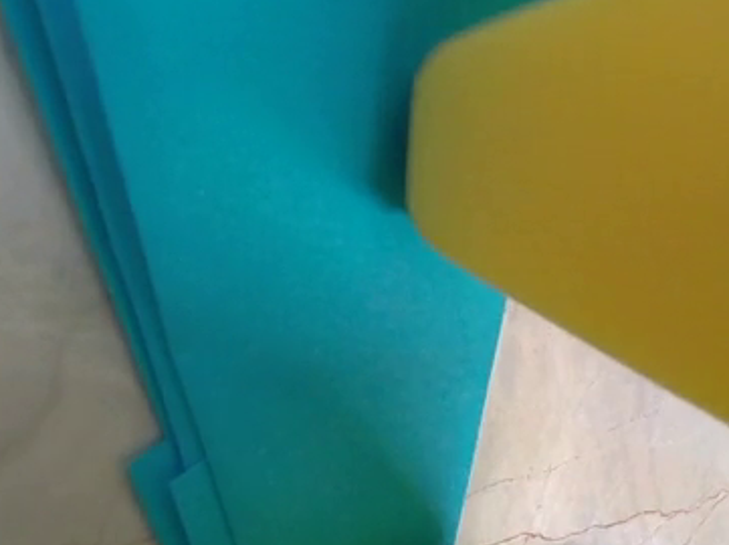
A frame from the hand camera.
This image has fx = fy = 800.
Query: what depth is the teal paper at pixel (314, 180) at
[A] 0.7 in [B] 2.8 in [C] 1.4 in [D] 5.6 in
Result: [B] 2.8 in
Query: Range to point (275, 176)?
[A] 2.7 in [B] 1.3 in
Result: [A] 2.7 in
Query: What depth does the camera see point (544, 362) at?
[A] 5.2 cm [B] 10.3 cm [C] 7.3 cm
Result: [B] 10.3 cm
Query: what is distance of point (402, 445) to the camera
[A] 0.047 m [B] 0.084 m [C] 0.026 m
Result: [B] 0.084 m
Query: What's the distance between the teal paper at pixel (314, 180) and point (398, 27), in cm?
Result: 1.6 cm
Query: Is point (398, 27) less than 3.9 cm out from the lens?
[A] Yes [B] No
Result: [B] No
